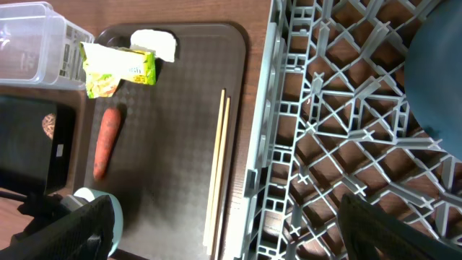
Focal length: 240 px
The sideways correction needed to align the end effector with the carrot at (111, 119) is eight inches left.
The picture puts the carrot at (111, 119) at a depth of sixteen inches.
